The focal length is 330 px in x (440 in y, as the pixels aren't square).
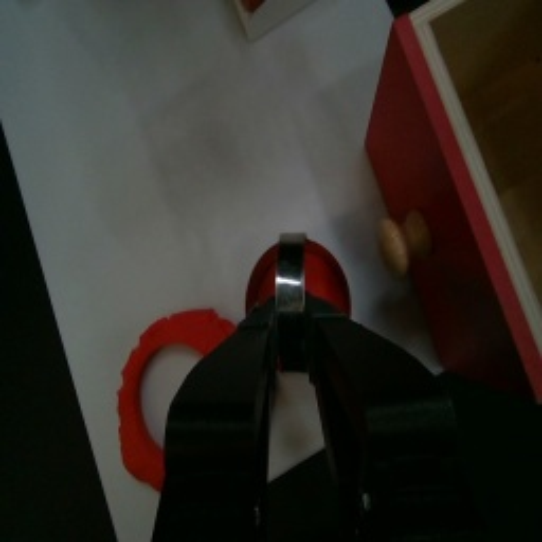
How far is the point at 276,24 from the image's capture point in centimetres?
21.5

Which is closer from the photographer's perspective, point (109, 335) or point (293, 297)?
point (293, 297)

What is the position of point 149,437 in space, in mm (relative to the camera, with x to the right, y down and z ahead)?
(-73, 75, 195)

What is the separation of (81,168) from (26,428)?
0.13 meters

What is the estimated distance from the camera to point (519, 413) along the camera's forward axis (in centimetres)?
17.3

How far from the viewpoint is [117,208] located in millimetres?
219

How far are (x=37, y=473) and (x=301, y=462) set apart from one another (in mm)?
164

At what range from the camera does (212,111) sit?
0.22 metres

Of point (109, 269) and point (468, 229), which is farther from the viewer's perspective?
point (109, 269)

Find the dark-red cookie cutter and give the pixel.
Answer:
(327, 282)

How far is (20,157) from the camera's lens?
9.21 inches

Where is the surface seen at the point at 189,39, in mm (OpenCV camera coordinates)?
(-58, -119, 228)

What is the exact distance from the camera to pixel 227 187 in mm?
211

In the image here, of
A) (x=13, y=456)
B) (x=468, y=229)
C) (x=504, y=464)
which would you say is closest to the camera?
(x=468, y=229)

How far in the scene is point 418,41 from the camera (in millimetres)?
115

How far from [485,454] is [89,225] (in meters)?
0.26

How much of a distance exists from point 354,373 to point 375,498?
0.071 ft

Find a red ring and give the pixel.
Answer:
[130, 409]

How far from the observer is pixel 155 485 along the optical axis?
18.6cm
